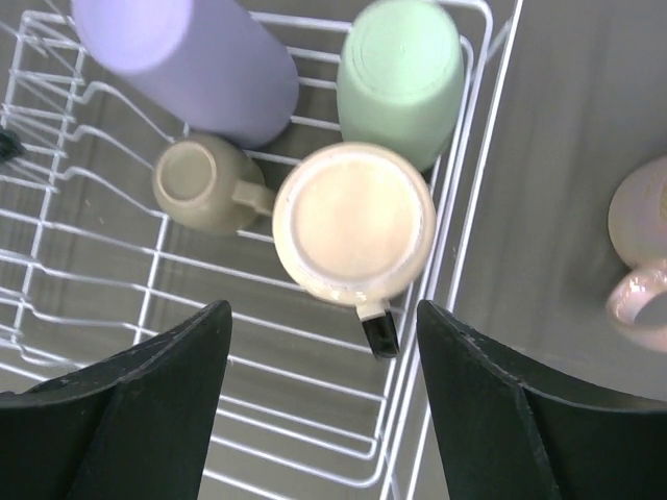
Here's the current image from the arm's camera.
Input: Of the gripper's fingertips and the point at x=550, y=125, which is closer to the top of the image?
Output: The point at x=550, y=125.
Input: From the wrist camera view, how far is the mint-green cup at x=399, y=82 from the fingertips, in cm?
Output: 10.9 centimetres.
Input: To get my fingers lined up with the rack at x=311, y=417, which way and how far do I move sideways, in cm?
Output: Left 1.3 centimetres.
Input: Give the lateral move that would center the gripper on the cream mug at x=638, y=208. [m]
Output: Right 0.187 metres.
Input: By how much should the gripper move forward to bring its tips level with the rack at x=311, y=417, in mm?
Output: 22 millimetres.
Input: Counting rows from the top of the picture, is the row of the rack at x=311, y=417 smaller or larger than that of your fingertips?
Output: Larger.
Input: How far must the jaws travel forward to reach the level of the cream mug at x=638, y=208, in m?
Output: 0.095 metres.
